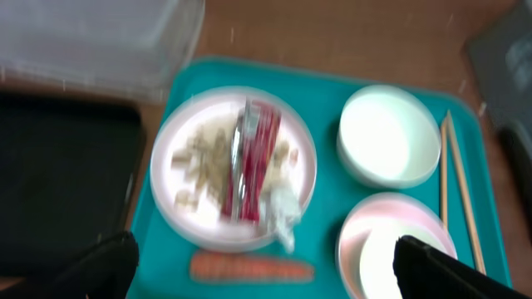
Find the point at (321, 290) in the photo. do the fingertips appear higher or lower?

Higher.

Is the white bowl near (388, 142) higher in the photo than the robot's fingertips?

Yes.

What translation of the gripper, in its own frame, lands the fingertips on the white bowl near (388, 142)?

Right: 6.3 in, down: 2.9 in, forward: 9.9 in.

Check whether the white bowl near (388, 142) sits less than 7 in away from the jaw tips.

No.

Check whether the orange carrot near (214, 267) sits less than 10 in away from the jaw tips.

Yes.

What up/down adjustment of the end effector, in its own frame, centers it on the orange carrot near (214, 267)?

Down: 5.6 in.

